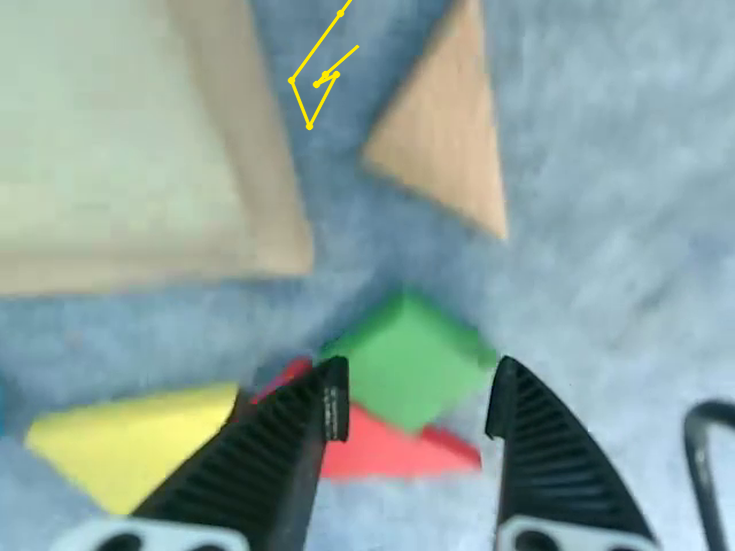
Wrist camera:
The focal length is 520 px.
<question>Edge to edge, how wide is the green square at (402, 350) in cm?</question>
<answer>Looks like 3.6 centimetres.</answer>
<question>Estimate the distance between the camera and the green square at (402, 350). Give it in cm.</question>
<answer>Around 12.6 centimetres.</answer>
